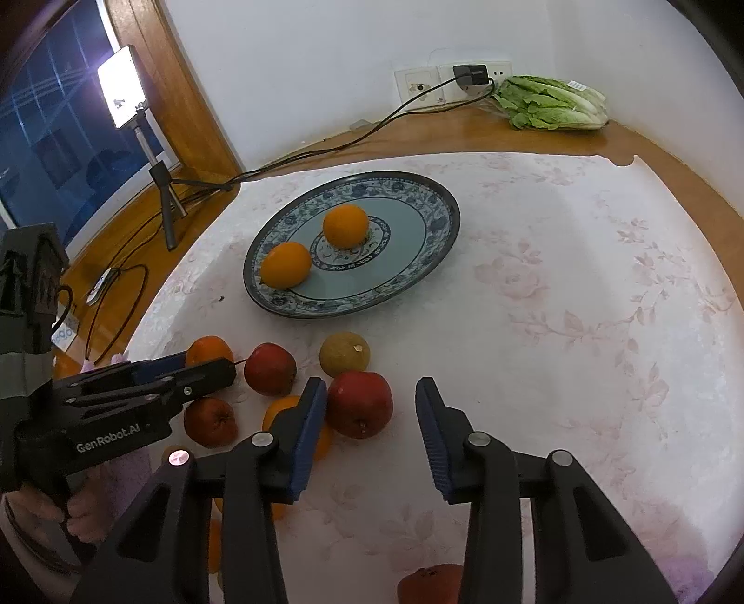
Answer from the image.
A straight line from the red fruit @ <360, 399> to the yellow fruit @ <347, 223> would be 131 mm long.
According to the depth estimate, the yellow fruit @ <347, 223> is 199 mm from the camera.
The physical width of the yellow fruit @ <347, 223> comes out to 34 mm.
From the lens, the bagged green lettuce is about 294 mm away.
